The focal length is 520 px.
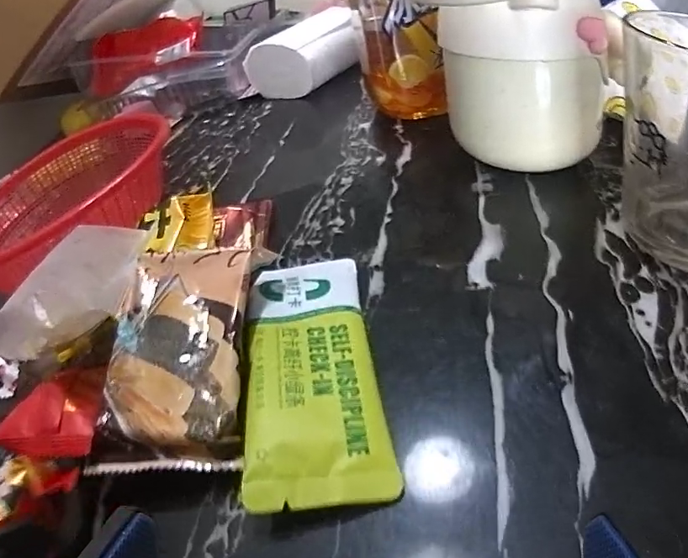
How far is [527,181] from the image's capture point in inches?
11.32

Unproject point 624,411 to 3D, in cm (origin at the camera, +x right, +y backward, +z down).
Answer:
(10.1, -16.3, 4.5)

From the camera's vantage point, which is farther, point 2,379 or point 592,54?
point 592,54

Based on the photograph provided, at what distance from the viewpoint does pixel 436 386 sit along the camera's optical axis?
19.1 cm

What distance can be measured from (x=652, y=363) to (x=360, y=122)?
29.1 centimetres

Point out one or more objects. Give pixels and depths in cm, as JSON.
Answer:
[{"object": "white pot", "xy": [526, 65], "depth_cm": 24.0}, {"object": "lime-green pouch", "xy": [315, 392], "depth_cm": 18.3}]

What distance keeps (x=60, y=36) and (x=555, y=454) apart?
0.599m

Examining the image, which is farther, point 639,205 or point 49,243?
point 49,243

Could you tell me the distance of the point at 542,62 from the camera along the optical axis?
0.237 meters

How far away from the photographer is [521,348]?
0.196m

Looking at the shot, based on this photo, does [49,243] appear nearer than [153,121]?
Yes

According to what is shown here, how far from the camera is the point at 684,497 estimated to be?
13.2 centimetres

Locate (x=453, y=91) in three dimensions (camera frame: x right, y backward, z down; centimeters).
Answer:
(6.3, -28.9, -11.3)

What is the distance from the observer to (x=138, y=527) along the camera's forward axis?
0.311 feet

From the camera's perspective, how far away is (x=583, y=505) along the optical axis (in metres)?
0.141

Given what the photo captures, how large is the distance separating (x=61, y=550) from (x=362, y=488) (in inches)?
4.37

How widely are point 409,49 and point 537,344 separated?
242mm

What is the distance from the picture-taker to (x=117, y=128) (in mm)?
374
